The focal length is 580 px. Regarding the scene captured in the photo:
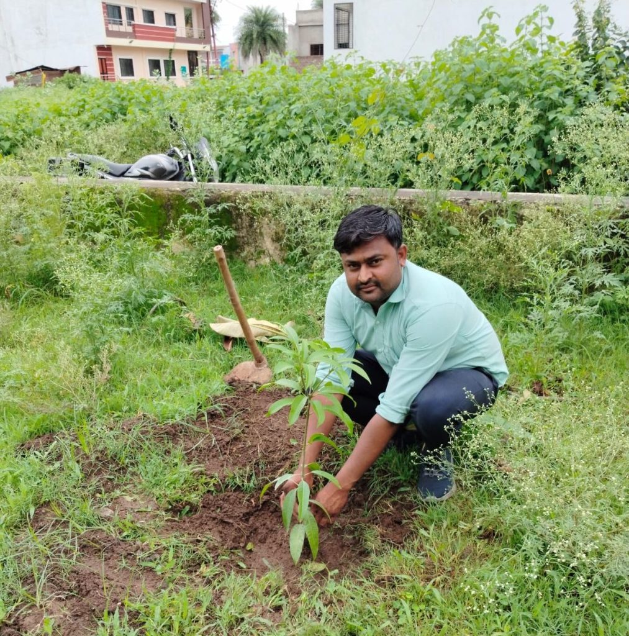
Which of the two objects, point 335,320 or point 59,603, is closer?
point 59,603

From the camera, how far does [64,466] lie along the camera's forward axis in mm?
2633

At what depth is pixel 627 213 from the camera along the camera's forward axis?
3516 mm

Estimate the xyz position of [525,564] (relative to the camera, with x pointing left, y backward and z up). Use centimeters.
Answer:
(-72, -197, -84)

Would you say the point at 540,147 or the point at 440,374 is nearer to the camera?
the point at 440,374

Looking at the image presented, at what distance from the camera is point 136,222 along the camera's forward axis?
16.3ft

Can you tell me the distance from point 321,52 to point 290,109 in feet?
138

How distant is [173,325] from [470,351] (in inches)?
84.4

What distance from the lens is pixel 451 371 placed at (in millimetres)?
2342

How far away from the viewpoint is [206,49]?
120ft

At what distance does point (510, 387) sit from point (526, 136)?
186cm

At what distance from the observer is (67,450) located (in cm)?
272

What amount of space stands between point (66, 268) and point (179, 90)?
4390 millimetres

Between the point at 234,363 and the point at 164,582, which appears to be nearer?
the point at 164,582

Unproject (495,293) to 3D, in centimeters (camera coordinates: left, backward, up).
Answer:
(-120, -387, 16)

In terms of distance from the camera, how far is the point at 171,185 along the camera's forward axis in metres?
4.95

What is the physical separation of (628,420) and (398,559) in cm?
121

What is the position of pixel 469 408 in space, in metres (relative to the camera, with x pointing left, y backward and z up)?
(-0.62, -2.31, -0.36)

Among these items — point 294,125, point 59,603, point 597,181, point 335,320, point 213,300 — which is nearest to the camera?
point 59,603

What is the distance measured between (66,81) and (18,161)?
1533 cm

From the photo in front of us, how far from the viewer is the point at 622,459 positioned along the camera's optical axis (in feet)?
6.95

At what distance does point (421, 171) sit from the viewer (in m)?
3.88

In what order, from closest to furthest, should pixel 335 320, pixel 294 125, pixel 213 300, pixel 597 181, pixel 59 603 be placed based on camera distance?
1. pixel 59 603
2. pixel 335 320
3. pixel 597 181
4. pixel 213 300
5. pixel 294 125
